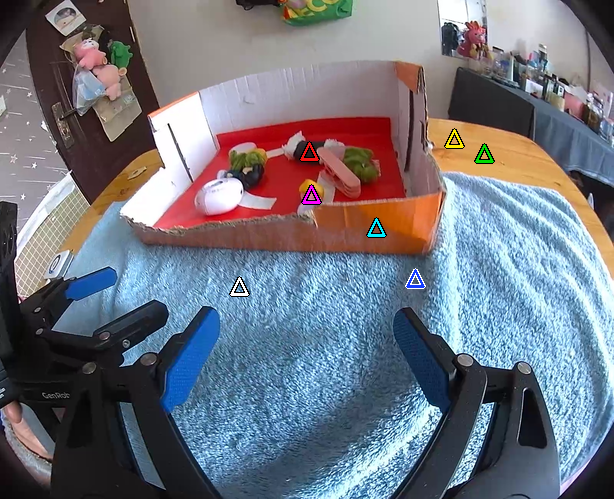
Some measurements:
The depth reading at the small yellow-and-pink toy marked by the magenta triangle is 184 millimetres.
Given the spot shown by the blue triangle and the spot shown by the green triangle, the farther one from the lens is the spot shown by the green triangle.
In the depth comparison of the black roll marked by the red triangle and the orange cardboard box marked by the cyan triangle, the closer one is the orange cardboard box.
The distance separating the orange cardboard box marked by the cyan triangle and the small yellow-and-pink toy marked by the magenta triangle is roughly 71 millimetres.
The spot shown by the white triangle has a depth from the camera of 164 millimetres.
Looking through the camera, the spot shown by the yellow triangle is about 279 millimetres away.
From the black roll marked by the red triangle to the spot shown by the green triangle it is 250 millimetres.
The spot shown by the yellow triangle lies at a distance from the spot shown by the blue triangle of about 276 millimetres.
